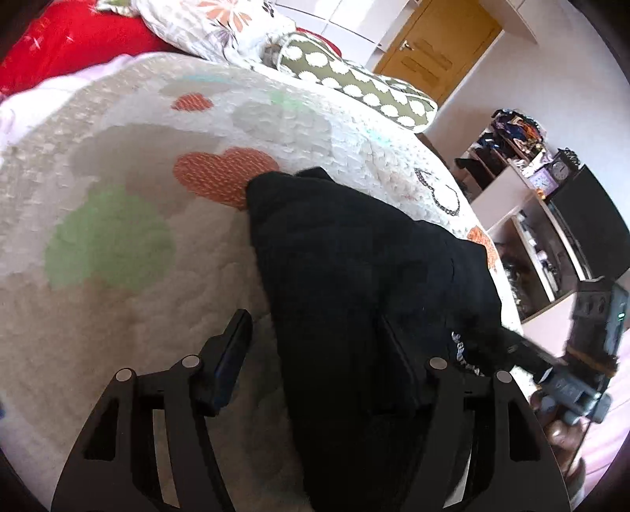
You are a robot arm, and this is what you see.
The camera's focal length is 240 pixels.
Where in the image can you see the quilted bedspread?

(118,197)

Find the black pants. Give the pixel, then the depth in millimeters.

(347,255), 124 millimetres

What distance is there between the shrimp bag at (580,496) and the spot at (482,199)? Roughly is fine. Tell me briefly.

I can't find the shrimp bag in this picture.

